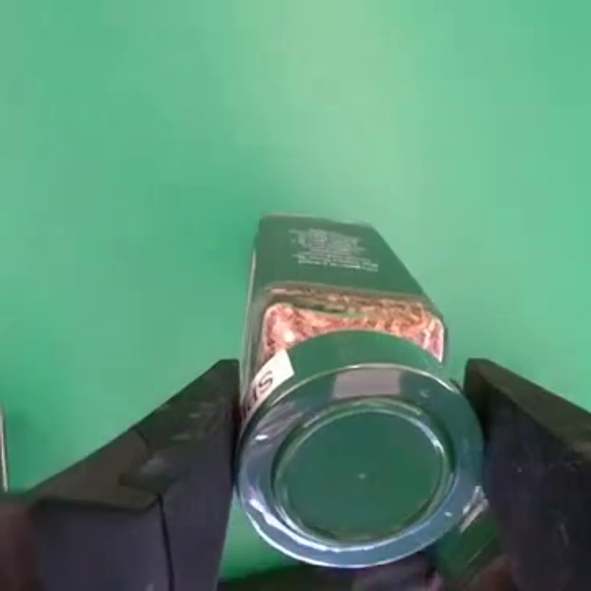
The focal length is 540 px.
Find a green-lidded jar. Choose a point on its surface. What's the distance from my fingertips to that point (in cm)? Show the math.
Where the fingertips would meet: at (362, 387), depth ≈ 10.9 cm
Green-lidded jar: at (361, 442), depth ≈ 8.6 cm
Ahead = object depth − fingertip depth = 8.6 − 10.9 = -2.3 cm
Right of the fingertips ≈ -0.2 cm
Down from the fingertips ≈ 0.5 cm
Distance = √(ahead² + right² + down²) = √((-2.3)² + (-0.2)² + 0.5²) = 2.4 cm
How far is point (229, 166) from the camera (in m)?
0.232
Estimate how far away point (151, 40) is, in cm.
21.9
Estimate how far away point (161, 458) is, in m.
0.065
